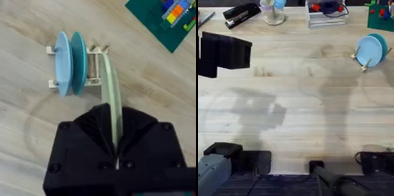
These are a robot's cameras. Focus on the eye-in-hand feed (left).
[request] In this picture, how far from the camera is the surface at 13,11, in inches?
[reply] 16 inches
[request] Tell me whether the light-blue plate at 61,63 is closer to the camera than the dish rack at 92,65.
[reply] yes
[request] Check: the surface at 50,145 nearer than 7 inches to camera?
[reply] no
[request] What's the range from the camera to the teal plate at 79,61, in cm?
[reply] 33 centimeters
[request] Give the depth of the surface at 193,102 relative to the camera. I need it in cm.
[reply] 49 centimeters
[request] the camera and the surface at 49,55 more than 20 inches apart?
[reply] no
